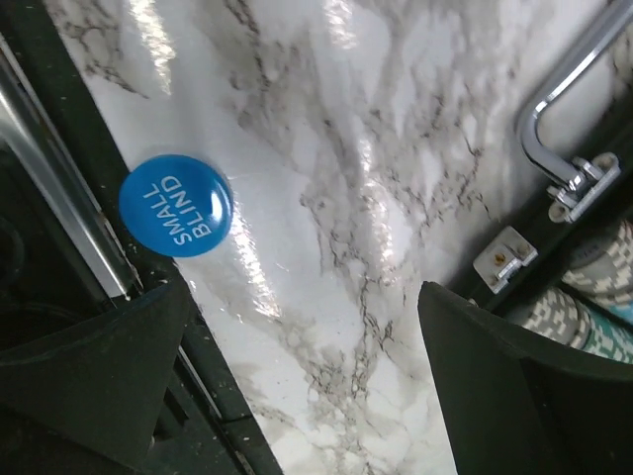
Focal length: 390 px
From the tips of the fingers, how far forward along the approach axis is the blue disc at (174, 200) (inches)? Just the number. Answer: 1.7
Gripper needs to go left or right to reach the blue disc at (174, 200)? Answer: left
